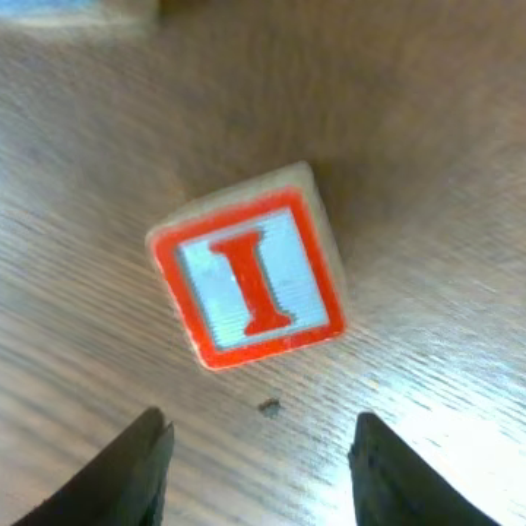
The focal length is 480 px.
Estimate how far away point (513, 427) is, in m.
0.121
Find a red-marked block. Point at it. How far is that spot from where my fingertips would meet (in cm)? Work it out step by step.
Where the fingertips would meet: pixel (256, 436), depth ≈ 9.5 cm
Red-marked block: pixel (243, 249), depth ≈ 8.4 cm
Ahead = object depth - fingertip depth = 8.4 - 9.5 = -1.1 cm
Right of the fingertips ≈ -0.2 cm
Down from the fingertips ≈ -3.7 cm
Distance = √(ahead² + right² + down²) = √((-1.1)² + (-0.2)² + (-3.7)²) = 3.9 cm
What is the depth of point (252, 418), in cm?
13.1
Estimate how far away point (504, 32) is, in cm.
9.5
